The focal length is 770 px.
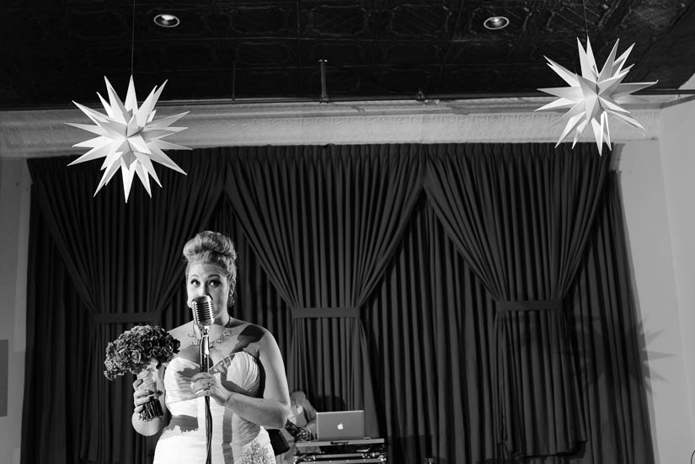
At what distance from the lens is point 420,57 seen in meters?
6.62

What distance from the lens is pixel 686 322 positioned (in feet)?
23.5

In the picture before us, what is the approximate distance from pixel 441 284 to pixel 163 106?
3150 millimetres

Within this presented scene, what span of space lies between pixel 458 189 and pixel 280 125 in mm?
1820

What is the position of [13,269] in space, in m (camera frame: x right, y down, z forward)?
(-3.07, 0.35, 7.12)

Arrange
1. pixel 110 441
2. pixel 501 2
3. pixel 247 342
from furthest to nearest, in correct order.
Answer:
pixel 110 441 → pixel 501 2 → pixel 247 342

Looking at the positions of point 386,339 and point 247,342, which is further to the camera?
point 386,339

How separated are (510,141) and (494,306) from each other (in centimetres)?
164

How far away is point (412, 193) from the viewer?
736 cm

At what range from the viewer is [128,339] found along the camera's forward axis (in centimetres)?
311

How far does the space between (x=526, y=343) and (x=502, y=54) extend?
259 centimetres

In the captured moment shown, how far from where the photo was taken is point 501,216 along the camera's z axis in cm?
734

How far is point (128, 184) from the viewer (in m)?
3.82

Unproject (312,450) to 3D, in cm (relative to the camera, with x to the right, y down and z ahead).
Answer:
(-28, 174, 619)

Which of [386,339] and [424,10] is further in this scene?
[386,339]

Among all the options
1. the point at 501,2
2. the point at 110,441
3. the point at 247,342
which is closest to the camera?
the point at 247,342

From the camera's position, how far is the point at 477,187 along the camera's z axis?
739 cm

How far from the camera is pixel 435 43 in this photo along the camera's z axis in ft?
20.8

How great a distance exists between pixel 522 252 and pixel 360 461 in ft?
8.35

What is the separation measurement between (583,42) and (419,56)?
138 centimetres

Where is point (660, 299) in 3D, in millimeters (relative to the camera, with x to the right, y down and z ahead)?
(2964, 637, 7316)

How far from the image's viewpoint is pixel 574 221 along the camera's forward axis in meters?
7.31

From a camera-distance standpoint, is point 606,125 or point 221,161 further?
point 221,161
